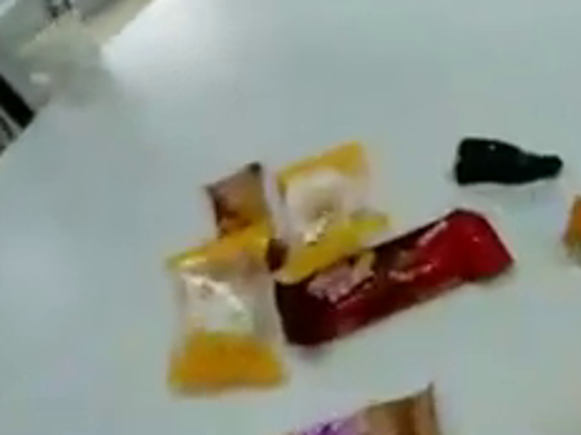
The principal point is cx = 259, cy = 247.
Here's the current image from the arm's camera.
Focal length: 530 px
[request] Report x, y, z in meters for the red candy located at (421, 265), relative to the camera, with axes x right, y down, z forward.
[reply] (0.060, 0.002, 0.201)
